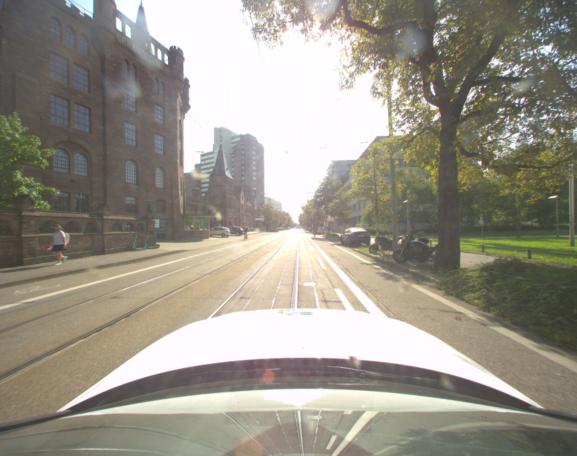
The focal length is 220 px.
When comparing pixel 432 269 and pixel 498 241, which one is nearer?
pixel 432 269

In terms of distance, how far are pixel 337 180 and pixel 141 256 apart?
94.2 feet

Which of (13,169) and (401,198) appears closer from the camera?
(13,169)

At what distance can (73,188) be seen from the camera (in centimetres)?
1847

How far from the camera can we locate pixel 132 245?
14.4 meters

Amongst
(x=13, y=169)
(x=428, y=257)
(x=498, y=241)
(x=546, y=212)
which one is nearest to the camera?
(x=428, y=257)

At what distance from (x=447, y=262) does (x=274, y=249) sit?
34.8 ft

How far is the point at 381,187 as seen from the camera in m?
13.8

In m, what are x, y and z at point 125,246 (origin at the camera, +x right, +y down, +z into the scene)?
(-10.64, 1.22, 13.76)

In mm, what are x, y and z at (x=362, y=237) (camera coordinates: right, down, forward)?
(5593, 803, 17248)

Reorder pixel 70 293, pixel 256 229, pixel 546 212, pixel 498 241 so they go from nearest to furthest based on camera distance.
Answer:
pixel 70 293 → pixel 498 241 → pixel 546 212 → pixel 256 229

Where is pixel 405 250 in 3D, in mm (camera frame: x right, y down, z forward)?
(4669, 973, 8898)

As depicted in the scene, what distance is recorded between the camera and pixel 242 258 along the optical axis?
35.8 feet

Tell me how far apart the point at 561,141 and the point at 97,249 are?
59.5 feet

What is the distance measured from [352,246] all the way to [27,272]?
1771 cm

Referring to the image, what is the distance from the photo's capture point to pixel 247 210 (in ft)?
207

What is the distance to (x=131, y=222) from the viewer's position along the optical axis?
14376 millimetres

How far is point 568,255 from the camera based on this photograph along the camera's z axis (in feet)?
27.2

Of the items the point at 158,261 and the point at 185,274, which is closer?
the point at 185,274

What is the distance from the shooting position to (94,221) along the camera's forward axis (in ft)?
38.7

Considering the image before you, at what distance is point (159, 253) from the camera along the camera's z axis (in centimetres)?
1340

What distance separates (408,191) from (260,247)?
60.9 feet

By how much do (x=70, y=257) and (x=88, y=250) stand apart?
195 centimetres
